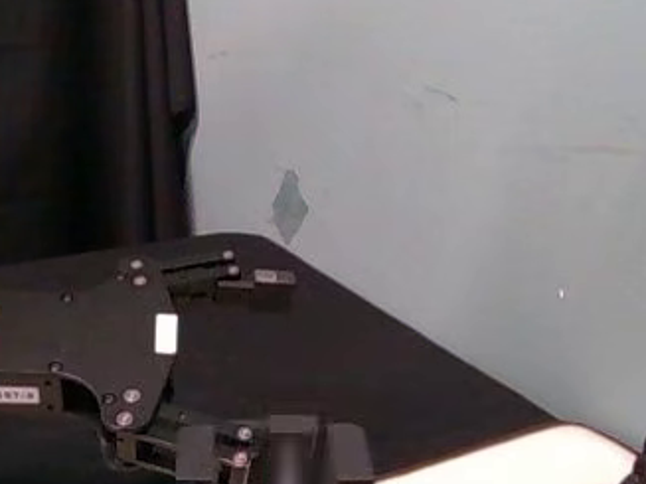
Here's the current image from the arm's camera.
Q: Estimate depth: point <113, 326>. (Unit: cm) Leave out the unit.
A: 26.9
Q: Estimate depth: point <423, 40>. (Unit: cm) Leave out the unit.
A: 57.3
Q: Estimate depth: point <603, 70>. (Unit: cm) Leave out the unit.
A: 45.6
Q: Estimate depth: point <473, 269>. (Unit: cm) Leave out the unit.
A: 55.6
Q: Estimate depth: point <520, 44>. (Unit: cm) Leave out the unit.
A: 50.3
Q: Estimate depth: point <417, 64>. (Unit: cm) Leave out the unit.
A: 58.3
